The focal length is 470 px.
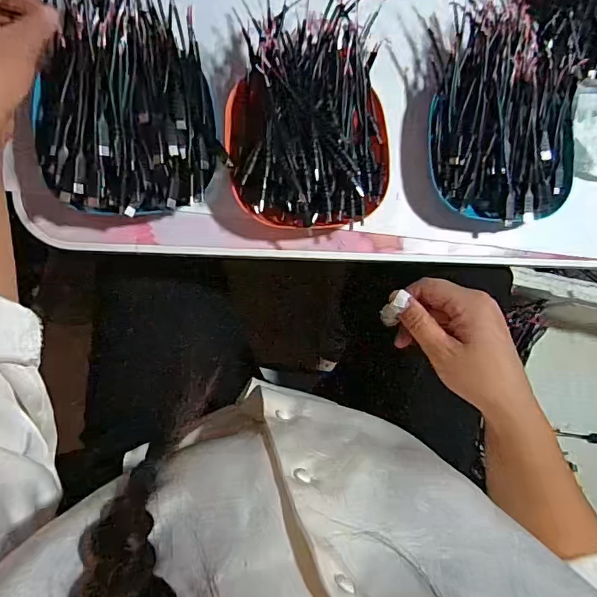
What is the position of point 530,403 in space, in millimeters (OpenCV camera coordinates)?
(174, 78, 347)

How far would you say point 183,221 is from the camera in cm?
41.6

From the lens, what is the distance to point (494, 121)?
16.04 inches

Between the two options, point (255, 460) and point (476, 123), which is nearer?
point (255, 460)

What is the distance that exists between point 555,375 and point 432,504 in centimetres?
68.8

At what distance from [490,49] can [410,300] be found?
0.750 ft

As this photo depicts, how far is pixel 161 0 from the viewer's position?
0.380 meters

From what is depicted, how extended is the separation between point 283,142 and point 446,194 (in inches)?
6.00

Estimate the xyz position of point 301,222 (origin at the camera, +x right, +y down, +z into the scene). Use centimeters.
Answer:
(0.3, -6.4, 39.5)

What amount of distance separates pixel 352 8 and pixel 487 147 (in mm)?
163

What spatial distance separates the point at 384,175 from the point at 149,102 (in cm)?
19.9

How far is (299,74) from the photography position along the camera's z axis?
0.382m

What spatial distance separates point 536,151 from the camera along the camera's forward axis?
41.5 cm

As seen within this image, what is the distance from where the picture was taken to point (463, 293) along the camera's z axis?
1.168 feet

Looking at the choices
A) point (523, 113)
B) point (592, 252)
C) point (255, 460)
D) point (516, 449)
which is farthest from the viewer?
point (592, 252)

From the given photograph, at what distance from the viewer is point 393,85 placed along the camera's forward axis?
44.3cm

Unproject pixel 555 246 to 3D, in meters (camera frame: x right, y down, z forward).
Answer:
(0.288, -0.058, 0.517)

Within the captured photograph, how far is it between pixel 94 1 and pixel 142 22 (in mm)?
35

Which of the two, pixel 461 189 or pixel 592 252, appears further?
pixel 592 252

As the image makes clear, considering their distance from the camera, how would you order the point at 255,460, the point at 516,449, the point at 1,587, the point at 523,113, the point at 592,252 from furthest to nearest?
the point at 592,252
the point at 523,113
the point at 516,449
the point at 255,460
the point at 1,587

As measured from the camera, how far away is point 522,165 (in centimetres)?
41.6

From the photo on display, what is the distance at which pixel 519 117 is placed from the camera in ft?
1.334
